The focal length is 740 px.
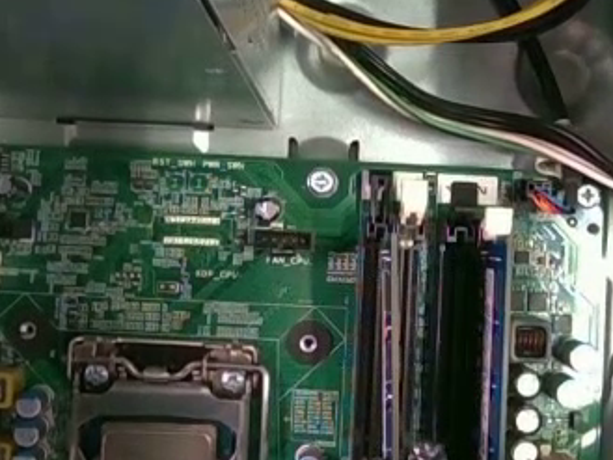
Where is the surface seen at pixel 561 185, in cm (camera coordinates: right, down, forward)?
(7.0, -1.2, 19.7)

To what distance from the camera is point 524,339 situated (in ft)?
0.630

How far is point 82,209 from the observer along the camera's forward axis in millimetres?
203

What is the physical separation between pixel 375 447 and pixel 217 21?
12.3cm

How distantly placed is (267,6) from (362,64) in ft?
0.112

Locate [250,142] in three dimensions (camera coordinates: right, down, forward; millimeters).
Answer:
(-15, -25, 208)

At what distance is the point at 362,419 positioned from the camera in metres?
0.192

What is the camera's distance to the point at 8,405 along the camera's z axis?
0.197 metres

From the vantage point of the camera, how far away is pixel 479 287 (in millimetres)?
183

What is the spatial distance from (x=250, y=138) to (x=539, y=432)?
0.111 meters

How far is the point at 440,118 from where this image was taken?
196 millimetres

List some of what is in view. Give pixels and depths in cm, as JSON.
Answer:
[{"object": "green motherboard", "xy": [129, 246], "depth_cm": 20.3}]

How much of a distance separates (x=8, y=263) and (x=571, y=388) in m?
0.153

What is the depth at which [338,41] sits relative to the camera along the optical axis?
0.621 feet

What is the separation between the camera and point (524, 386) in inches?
7.38
